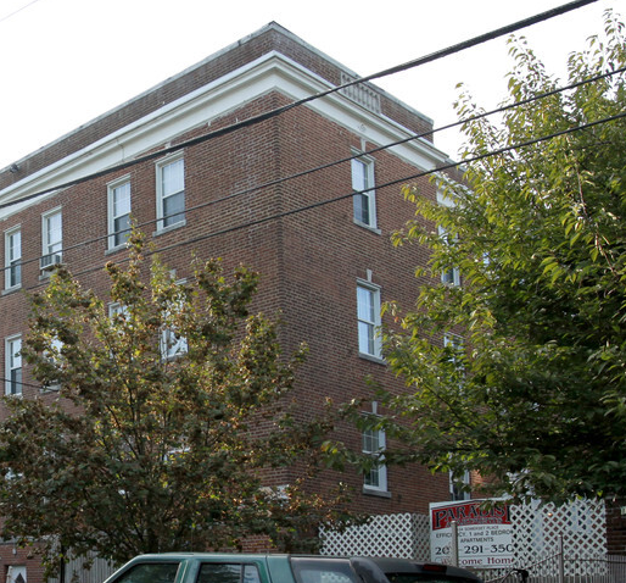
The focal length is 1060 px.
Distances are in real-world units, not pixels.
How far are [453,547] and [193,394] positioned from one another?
16.4 ft

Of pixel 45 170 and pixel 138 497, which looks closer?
pixel 138 497

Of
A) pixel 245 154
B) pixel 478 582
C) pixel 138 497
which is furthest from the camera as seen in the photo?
pixel 245 154

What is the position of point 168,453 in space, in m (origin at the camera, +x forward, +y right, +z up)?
(11.74, -1.61, -1.80)

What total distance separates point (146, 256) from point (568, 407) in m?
12.6

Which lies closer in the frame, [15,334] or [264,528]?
[264,528]

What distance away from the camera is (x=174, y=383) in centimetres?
1167

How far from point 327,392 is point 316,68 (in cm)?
696

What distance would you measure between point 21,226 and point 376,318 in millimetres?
9682

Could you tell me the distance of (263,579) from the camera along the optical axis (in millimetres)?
7472

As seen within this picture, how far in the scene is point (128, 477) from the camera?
36.5 feet

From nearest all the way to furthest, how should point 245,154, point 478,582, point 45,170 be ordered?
point 478,582
point 245,154
point 45,170

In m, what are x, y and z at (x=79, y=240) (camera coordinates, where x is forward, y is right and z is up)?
(24.83, -5.48, 1.20)

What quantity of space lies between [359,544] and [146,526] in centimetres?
861

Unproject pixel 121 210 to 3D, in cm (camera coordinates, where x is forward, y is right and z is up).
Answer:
(2419, -438, 185)

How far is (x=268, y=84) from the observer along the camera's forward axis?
21.6 meters

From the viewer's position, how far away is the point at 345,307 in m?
22.4

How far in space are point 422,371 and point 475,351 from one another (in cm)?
84

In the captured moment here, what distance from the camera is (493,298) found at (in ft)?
41.5

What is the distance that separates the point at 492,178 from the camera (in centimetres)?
1305

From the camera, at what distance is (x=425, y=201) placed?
14.3 metres

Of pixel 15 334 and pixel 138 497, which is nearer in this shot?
pixel 138 497

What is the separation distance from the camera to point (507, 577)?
14.7 m
